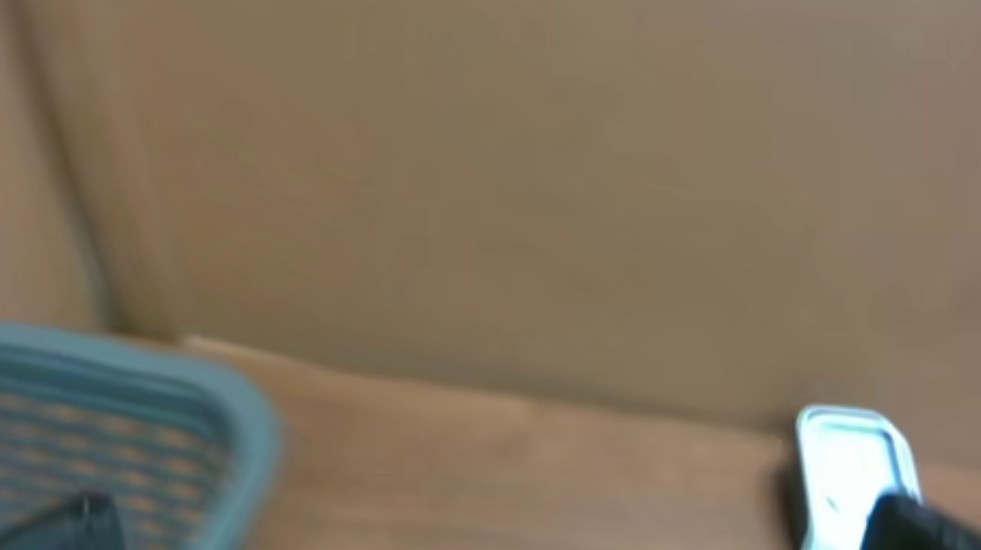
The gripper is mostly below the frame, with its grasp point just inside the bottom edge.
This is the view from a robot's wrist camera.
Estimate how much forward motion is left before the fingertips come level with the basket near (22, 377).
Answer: around 25.8 cm
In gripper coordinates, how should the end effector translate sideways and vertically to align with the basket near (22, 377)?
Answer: left by 25.7 cm, down by 14.9 cm
